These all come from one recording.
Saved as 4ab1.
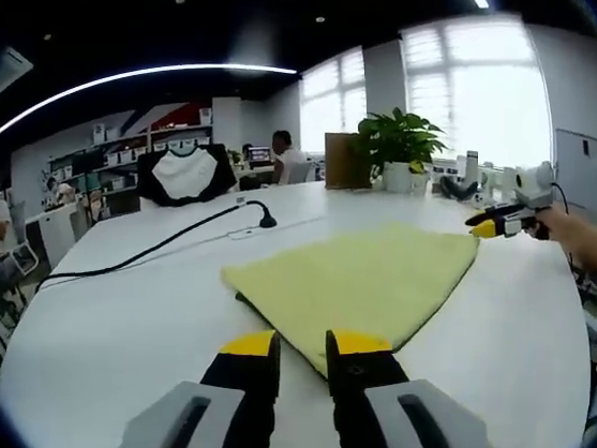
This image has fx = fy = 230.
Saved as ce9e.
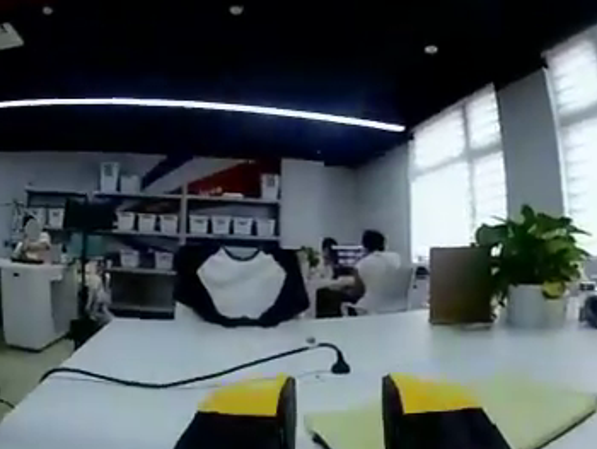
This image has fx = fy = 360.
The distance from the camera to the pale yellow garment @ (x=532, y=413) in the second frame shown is 13.4 inches.
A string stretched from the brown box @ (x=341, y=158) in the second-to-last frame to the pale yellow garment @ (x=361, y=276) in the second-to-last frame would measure 30.6 inches.
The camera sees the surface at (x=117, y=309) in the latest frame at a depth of 178.4 inches.
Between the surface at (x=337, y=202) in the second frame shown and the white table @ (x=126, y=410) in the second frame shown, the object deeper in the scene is the surface at (x=337, y=202) in the second frame shown.
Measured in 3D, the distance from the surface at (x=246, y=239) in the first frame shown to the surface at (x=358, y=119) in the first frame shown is 123.2 inches.
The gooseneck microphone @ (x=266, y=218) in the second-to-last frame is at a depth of 18.6 inches.
